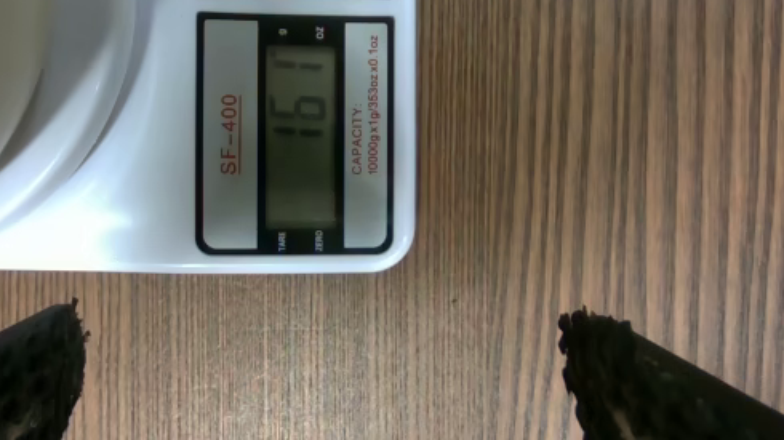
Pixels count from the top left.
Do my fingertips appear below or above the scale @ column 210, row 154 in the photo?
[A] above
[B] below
[B] below

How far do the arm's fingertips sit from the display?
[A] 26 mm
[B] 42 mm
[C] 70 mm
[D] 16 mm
[C] 70 mm

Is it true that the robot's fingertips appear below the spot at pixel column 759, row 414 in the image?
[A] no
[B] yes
[A] no

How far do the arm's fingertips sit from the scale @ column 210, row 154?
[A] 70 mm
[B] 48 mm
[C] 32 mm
[A] 70 mm

